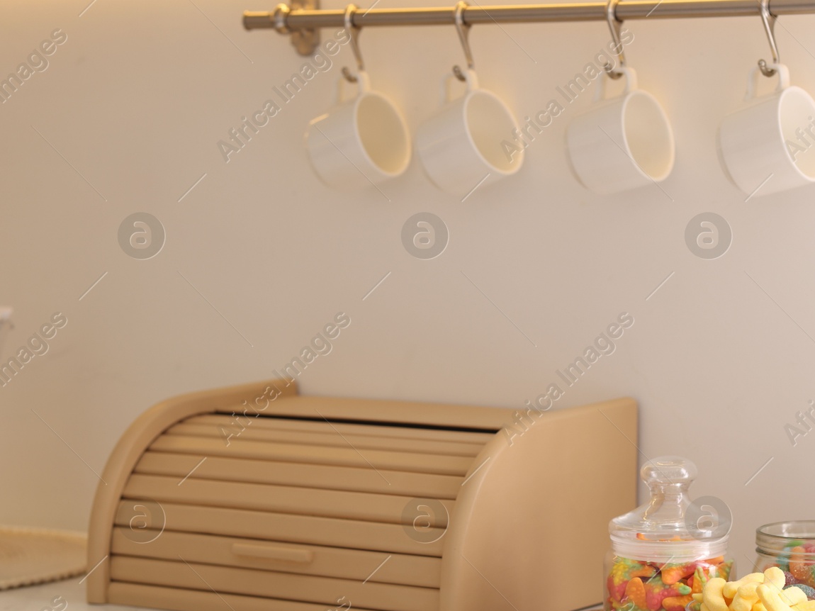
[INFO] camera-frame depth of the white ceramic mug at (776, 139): 1.3 m
